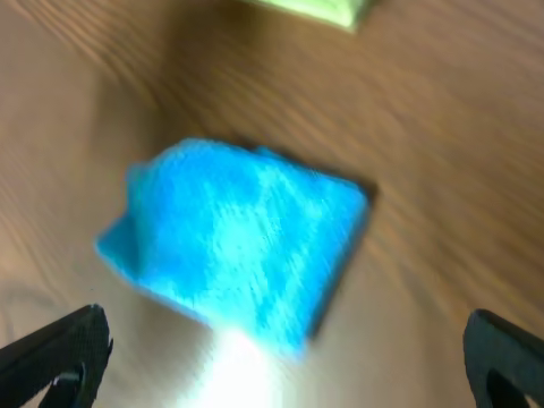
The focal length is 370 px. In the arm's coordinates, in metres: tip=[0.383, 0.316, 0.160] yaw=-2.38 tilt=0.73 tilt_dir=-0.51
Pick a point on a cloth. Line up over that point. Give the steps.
Cloth: at (231, 236)
Where the gripper would land: (345, 316)
Offset right in the picture ≈ -0.071 m
Offset up in the picture ≈ 0.052 m
Picture right, in the arm's axes = (cos(yaw), sin(yaw)) = (cos(-2.38), sin(-2.38)) = (-0.724, -0.690)
Picture up, in the arm's axes = (-sin(yaw), cos(yaw)) = (0.690, -0.724)
Move = offset right · picture right + offset up · picture up = -0.071 · (-0.724, -0.690) + 0.052 · (0.690, -0.724) = (0.087, 0.011) m
Goal = tip + move = (0.383, 0.316) + (0.087, 0.011) = (0.470, 0.327) m
Distance to move = √(0.087² + 0.011²) = 0.088 m
Lined up before the move (within 0.02 m)? 0.088 ≥ 0.02, so no
